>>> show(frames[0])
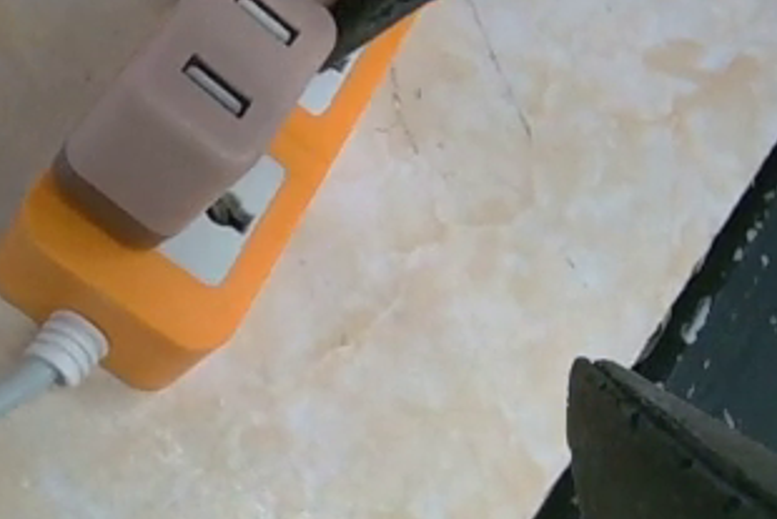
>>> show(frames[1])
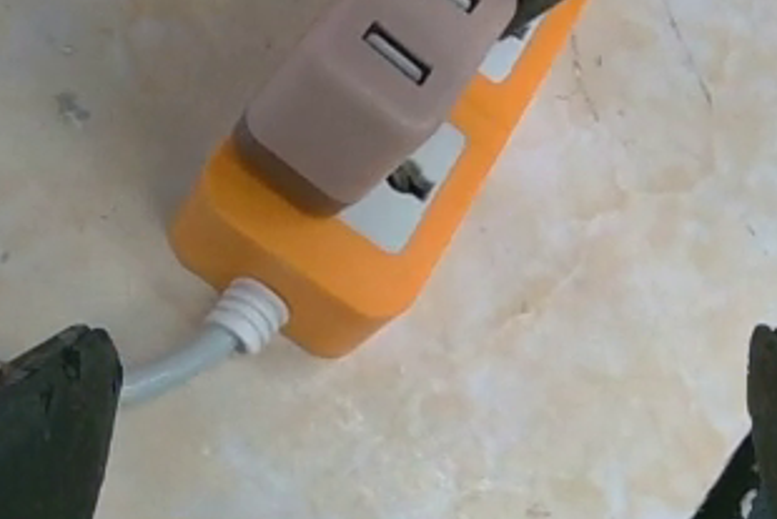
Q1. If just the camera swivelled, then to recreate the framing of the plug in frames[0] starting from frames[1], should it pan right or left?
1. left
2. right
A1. 2. right

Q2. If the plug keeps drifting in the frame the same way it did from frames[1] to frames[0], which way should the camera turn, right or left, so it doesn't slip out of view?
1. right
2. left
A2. 2. left

